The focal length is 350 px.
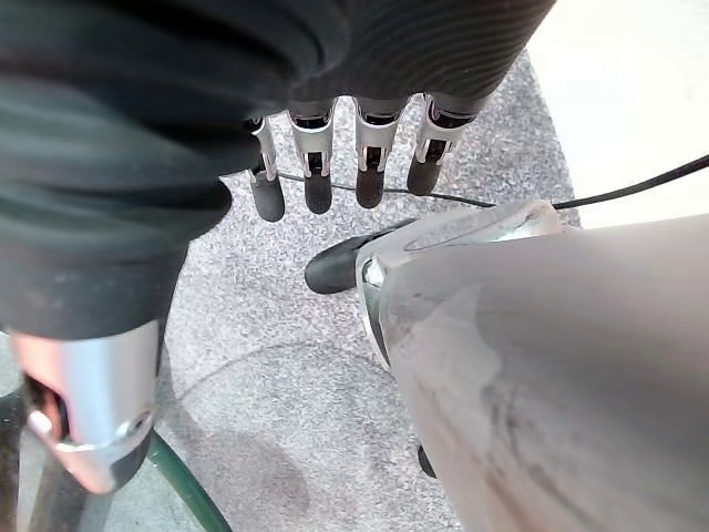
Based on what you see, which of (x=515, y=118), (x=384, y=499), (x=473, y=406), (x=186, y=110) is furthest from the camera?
(x=384, y=499)

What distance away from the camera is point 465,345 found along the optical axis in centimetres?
12.3

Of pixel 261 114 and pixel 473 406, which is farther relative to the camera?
pixel 473 406

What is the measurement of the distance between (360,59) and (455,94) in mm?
37

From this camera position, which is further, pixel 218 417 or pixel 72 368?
pixel 218 417

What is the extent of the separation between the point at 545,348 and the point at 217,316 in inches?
21.18

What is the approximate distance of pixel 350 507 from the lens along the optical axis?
0.591 meters

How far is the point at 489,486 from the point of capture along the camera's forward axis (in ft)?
0.303

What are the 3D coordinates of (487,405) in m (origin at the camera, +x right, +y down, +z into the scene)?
(0.043, 0.035, 0.100)

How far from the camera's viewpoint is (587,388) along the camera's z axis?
0.082m

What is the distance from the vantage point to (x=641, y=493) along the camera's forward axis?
0.198 feet

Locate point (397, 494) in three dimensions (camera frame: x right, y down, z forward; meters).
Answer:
(0.099, 0.352, 0.583)

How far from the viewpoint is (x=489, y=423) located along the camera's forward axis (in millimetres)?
97

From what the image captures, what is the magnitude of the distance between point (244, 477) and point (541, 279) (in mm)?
626

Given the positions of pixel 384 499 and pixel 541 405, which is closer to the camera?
pixel 541 405

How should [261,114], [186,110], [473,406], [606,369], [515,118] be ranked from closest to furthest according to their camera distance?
[186,110]
[261,114]
[606,369]
[473,406]
[515,118]

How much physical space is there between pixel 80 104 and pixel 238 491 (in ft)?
2.314

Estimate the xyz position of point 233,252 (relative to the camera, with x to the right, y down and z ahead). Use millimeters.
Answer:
(-166, -48, 556)

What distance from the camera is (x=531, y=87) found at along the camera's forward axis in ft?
1.618

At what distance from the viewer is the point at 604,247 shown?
0.436ft

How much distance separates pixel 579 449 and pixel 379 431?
53.5cm

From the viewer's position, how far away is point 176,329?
58.9 centimetres
